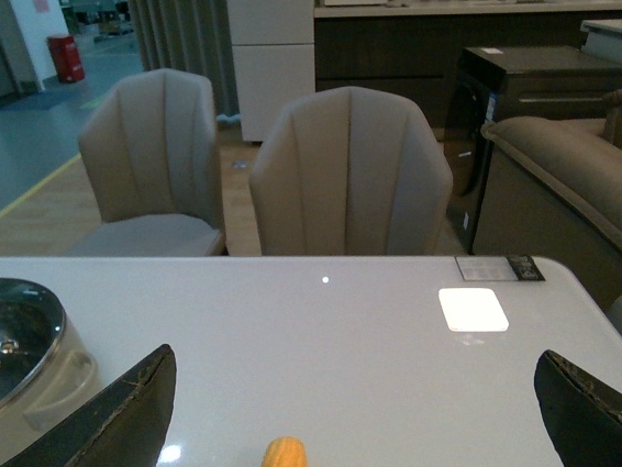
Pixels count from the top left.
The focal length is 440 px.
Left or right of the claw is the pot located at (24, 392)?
Left.
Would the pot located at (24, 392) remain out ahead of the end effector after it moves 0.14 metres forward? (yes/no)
Yes.
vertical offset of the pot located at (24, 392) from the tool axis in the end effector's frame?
Down: 0.200 metres.
